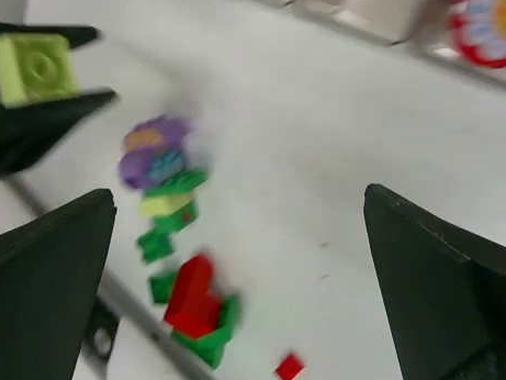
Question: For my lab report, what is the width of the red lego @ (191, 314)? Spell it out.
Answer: five centimetres

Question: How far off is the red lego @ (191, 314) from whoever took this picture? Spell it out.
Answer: thirty-nine centimetres

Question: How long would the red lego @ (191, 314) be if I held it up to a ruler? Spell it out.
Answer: seven centimetres

